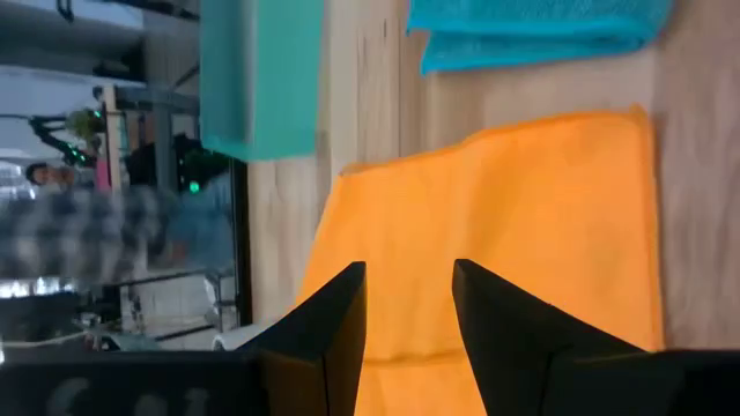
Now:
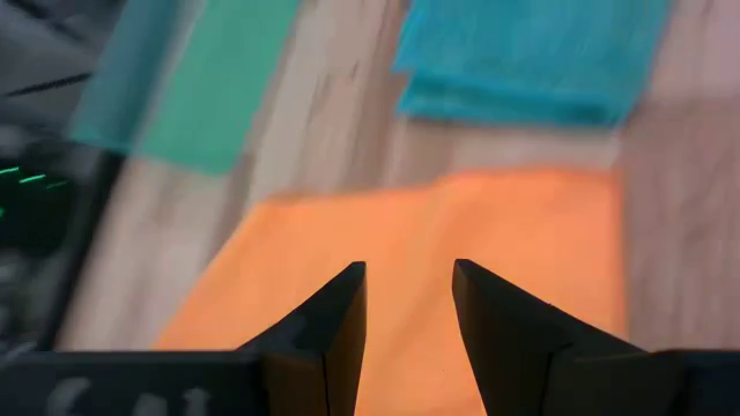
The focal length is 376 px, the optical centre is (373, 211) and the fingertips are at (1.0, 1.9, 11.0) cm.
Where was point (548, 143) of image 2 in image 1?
[574, 79]
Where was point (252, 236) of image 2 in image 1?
[337, 208]
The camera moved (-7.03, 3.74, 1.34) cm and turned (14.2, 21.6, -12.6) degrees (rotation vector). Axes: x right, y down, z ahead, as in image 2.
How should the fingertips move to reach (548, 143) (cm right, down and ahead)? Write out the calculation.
In image 1: (574, 79)
Lens distortion: small
With the camera's turn undone = (574, 79) rotated by (-14.2, -21.6, 12.6) degrees = (422, 212)
Shift in x = 422 - 548 = -126 px
Pixels from centre = 422 - 373 = 49 px
Depth = (focal length * move right - pixels from centre * move ahead) / shift = (376 * (-7.03) - 49 * 1.34) / (-126) = (-2643.28 - 65.66) / (-126) = -2708.94 / (-126) = 21.5 cm
Right of the camera = (x - centre x) * depth / focal length = (548 - 373) * 21.5 / 376 = 10.0 cm
Down from the camera = (y - centre y) * depth / focal length = (143 - 211) * 21.5 / 376 = -3.9 cm
From the fingertips = (right, down, depth) - fingertips = (10.0, -3.9, 21.5) - (1.0, 1.9, 11.0) = (9.0, -5.8, 10.5) cm
Between the fingers? no
